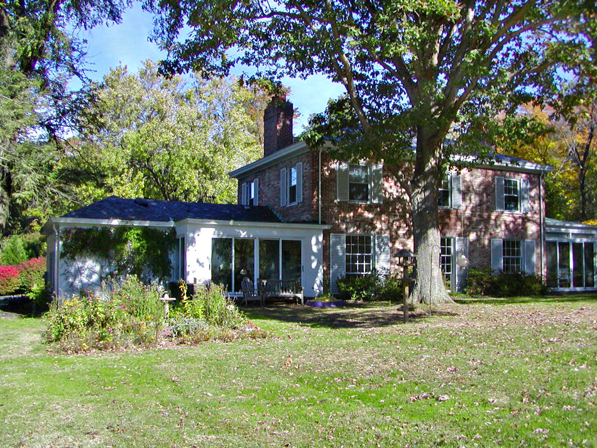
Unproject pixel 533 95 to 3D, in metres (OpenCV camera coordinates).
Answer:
(6.75, -3.69, 15.84)

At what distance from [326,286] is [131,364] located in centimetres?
1178

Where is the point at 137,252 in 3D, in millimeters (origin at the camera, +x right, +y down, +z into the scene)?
(-5486, 962, 18812)

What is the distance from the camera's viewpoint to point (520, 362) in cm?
782

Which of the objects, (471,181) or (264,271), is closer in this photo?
(264,271)

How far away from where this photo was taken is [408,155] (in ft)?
66.7

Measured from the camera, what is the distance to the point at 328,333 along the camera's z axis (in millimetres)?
11766

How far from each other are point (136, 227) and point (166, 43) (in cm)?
625

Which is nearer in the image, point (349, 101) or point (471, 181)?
point (349, 101)

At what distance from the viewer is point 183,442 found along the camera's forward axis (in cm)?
522

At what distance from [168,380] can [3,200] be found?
1469 centimetres

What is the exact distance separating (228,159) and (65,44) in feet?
43.0

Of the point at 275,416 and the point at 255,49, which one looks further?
the point at 255,49

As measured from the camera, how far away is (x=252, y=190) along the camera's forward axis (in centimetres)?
2520

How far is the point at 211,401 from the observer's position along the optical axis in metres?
6.62

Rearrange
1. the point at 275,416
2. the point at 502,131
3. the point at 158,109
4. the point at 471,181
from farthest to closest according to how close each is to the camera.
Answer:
the point at 158,109 → the point at 471,181 → the point at 502,131 → the point at 275,416

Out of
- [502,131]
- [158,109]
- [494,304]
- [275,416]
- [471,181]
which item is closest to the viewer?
[275,416]

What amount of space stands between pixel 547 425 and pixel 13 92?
18549 mm

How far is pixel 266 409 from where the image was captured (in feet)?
20.5

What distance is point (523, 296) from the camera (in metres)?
21.7

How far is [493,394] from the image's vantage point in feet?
20.7

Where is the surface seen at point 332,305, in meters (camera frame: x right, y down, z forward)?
(1.11, 2.68, 18.28)

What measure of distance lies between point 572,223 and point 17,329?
75.6ft
